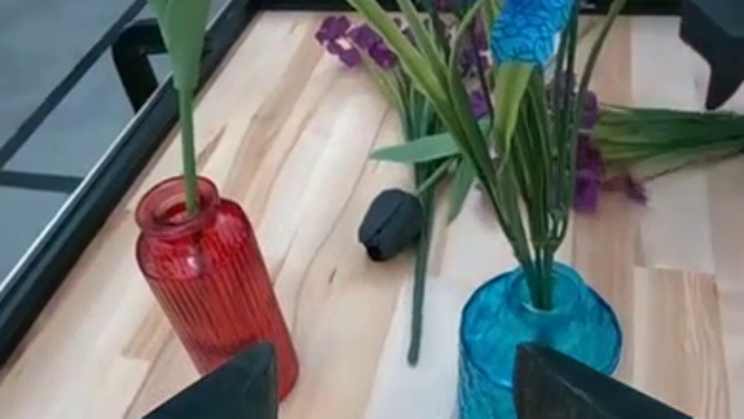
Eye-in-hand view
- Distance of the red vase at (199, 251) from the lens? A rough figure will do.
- 26 centimeters
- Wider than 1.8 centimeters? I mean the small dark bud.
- yes
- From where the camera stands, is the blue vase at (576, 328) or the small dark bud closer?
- the blue vase
